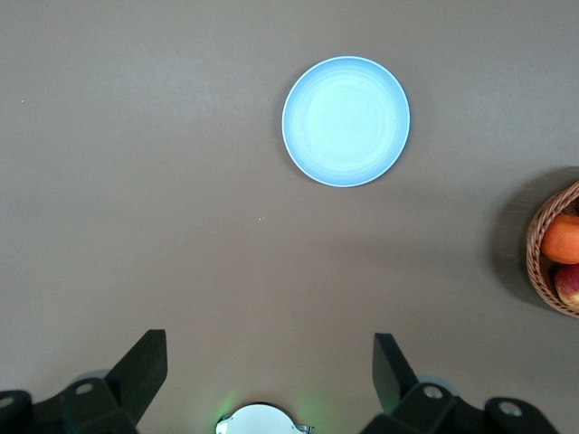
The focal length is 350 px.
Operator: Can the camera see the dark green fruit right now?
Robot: No.
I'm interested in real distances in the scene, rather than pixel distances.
Operator: I'd like to know the distance between the point at (x=555, y=208) and the point at (x=310, y=113).
Robot: About 399 mm.
Operator: Find the blue plate. Give the pixel, then the depth in millimetres. It may not be in the frame, in which case answer "missing".
Robot: (x=346, y=120), 565 mm
